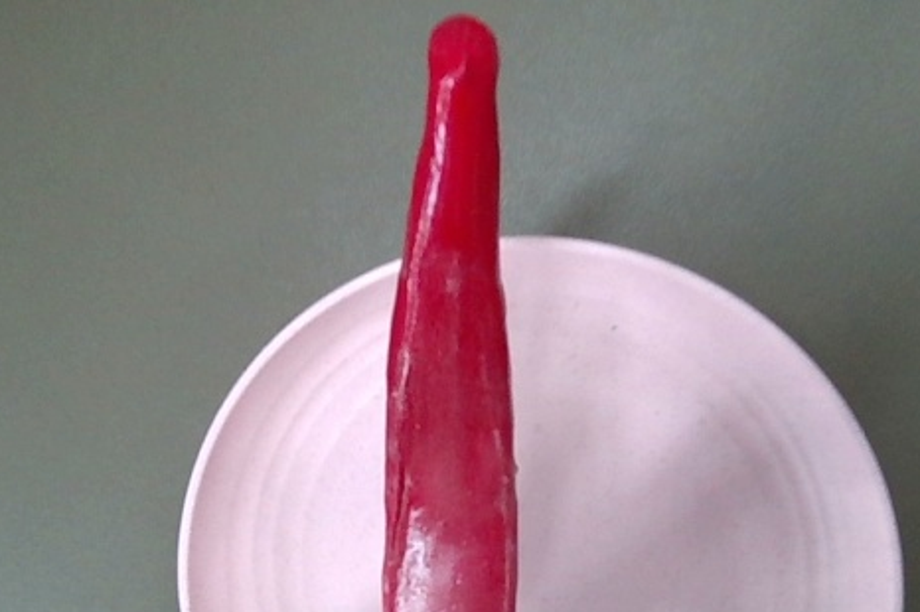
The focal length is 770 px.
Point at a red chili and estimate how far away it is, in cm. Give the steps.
Location: (449, 577)
Edge pixels: (387, 448), (512, 451)
Span in the image = √((512 − 387)² + (451 − 448)²) = 125 px
Physical span ≈ 2.1 cm
Depth = focal length × physical span / span in the image = 770 × 2.1 / 125 = 12.9 cm
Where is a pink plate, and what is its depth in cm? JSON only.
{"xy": [713, 591], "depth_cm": 22.0}
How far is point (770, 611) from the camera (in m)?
0.217
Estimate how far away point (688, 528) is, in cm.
21.8
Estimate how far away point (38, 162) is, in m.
0.227
